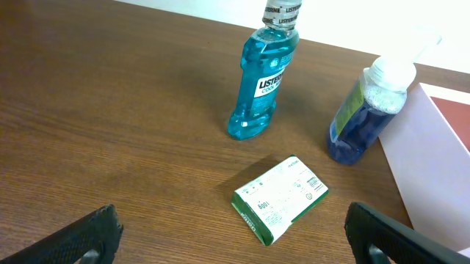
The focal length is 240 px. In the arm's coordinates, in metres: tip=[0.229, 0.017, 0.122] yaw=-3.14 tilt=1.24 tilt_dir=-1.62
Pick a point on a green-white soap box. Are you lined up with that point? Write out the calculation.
Green-white soap box: at (279, 198)
Spot straight below the gripper: below the picture
Offset right in the picture ≈ 0.061 m
Offset up in the picture ≈ 0.074 m
Picture right, in the arm's axes = (cos(yaw), sin(yaw)) = (cos(-3.14), sin(-3.14)) = (-1.000, -0.002)
Picture up, in the arm's axes = (-sin(yaw), cos(yaw)) = (0.002, -1.000)
Move = offset right × picture right + offset up × picture up = 0.061 × (-1.000, -0.002) + 0.074 × (0.002, -1.000) = (-0.061, -0.074) m
New position = tip + move = (0.229, 0.017) + (-0.061, -0.074) = (0.168, -0.057) m
Length of the move = √((-0.061)² + (-0.074)²) = 0.096 m
Lined up (within 0.02 m)? 0.096 ≥ 0.02, so no
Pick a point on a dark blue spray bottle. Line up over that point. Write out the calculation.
Dark blue spray bottle: at (368, 114)
Spot straight below the gripper: below the picture
Offset right in the picture ≈ 0.154 m
Offset up in the picture ≈ 0.154 m
Picture right, in the arm's axes = (cos(yaw), sin(yaw)) = (cos(-3.14), sin(-3.14)) = (-1.000, -0.002)
Picture up, in the arm's axes = (-sin(yaw), cos(yaw)) = (0.002, -1.000)
Move = offset right × picture right + offset up × picture up = 0.154 × (-1.000, -0.002) + 0.154 × (0.002, -1.000) = (-0.154, -0.154) m
New position = tip + move = (0.229, 0.017) + (-0.154, -0.154) = (0.075, -0.137) m
Length of the move = √((-0.154)² + (-0.154)²) = 0.218 m
Lined up already (within 0.02 m)? 0.218 ≥ 0.02, so no
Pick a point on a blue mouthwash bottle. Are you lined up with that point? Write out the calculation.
Blue mouthwash bottle: at (261, 81)
Spot straight below the gripper: below the picture
Offset right in the picture ≈ 0.034 m
Offset up in the picture ≈ 0.173 m
Picture right, in the arm's axes = (cos(yaw), sin(yaw)) = (cos(-3.14), sin(-3.14)) = (-1.000, -0.002)
Picture up, in the arm's axes = (-sin(yaw), cos(yaw)) = (0.002, -1.000)
Move = offset right × picture right + offset up × picture up = 0.034 × (-1.000, -0.002) + 0.173 × (0.002, -1.000) = (-0.034, -0.173) m
New position = tip + move = (0.229, 0.017) + (-0.034, -0.173) = (0.195, -0.156) m
Length of the move = √((-0.034)² + (-0.173)²) = 0.176 m
Lined up (within 0.02 m)? 0.176 ≥ 0.02, so no
